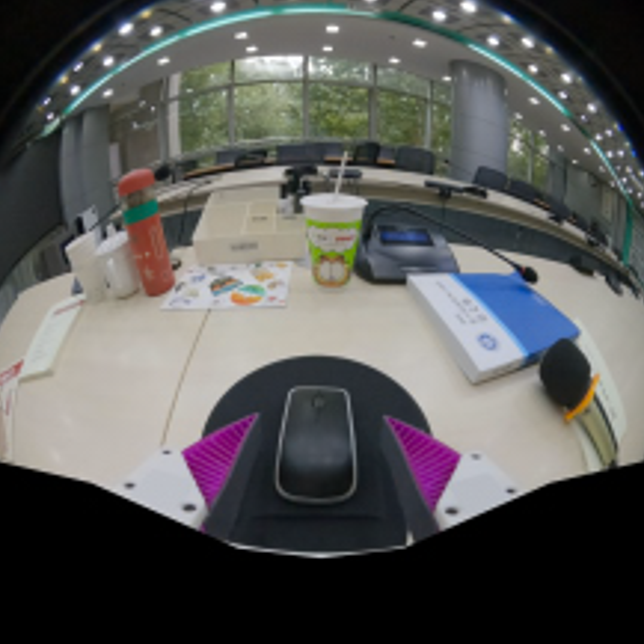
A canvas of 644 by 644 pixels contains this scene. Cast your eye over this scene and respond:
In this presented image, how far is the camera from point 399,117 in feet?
12.741

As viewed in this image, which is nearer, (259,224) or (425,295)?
(425,295)

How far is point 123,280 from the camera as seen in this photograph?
0.362 m

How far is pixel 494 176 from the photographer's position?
2394 millimetres

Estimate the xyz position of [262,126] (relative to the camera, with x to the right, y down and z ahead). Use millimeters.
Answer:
(-1118, -3708, 3760)

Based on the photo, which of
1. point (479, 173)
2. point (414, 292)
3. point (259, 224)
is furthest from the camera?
point (479, 173)

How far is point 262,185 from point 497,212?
1.622m

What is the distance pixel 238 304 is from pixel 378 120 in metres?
5.516

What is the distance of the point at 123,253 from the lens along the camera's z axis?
13.46 inches

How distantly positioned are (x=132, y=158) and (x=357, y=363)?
19.356 ft

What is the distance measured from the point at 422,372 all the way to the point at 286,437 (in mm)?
168

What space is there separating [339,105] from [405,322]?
17.566 ft

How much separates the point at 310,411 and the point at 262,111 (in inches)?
210.81

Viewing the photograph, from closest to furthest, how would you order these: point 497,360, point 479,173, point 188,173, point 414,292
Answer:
point 497,360
point 414,292
point 479,173
point 188,173

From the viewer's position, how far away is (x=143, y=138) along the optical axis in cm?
305.7

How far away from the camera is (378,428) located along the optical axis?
0.218m

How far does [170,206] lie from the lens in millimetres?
1339

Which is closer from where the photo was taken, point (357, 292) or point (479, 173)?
point (357, 292)

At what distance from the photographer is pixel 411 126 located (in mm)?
4013

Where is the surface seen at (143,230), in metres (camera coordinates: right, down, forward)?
(-0.283, -0.147, 0.321)

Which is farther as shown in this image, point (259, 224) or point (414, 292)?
point (259, 224)

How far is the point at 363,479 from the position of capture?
0.180m

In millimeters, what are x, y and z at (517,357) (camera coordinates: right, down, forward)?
(240, 43, 248)
